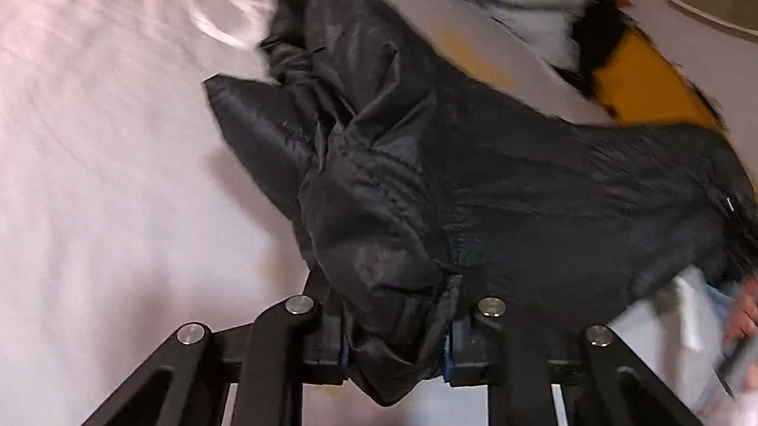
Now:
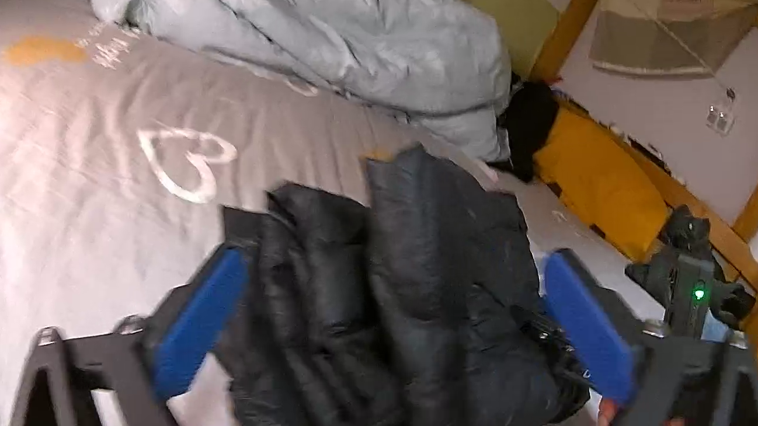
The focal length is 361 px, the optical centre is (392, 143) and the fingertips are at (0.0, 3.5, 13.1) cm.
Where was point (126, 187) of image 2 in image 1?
[150, 26]
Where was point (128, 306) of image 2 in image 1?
[125, 176]
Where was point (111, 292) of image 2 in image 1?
[106, 153]
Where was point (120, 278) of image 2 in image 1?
[120, 136]
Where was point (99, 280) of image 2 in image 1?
[92, 138]
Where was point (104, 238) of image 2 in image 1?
[110, 84]
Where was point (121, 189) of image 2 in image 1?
[143, 29]
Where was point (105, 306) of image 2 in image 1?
[93, 172]
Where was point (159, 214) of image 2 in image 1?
[187, 57]
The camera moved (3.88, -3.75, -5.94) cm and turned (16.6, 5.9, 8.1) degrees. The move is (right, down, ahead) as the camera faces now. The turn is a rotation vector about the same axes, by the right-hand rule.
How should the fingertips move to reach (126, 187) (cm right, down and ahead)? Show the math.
Match in image 1: (150, 26)
Lens distortion: too large to triangulate
Depth: about 25.3 cm
Right of the camera: about -23.5 cm
Down from the camera: about 3.9 cm
Offset = (right, down, depth) - fingertips = (-23.5, 3.9, 25.3) - (0.0, 3.5, 13.1) = (-23.5, 0.4, 12.2) cm
Between the fingers? no
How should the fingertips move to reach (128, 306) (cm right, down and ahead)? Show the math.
Match in image 1: (125, 176)
Lens distortion: too large to triangulate
Depth: about 17.1 cm
Right of the camera: about -17.3 cm
Down from the camera: about 10.7 cm
Offset = (right, down, depth) - fingertips = (-17.3, 10.7, 17.1) - (0.0, 3.5, 13.1) = (-17.3, 7.2, 4.0) cm
Between the fingers? no
